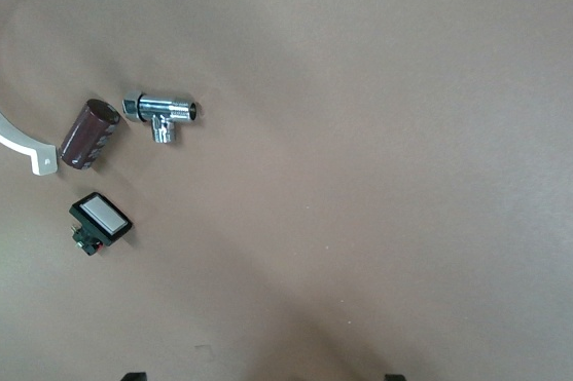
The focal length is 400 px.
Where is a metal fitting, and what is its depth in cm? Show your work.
Pixel: (165, 112)
Edge pixels: (124, 112), (184, 123)
Apparent span = sqrt((184 - 124)^2 + (123 - 112)^2) = 61 px
Actual span ≈ 5.0 cm
Distance = focal length * actual span / apparent span = 400 * 5.0 / 61 = 32.8 cm
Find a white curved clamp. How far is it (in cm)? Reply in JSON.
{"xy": [45, 159], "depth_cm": 37.7}
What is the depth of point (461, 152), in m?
0.310
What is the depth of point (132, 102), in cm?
32.6
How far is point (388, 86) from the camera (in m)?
0.302
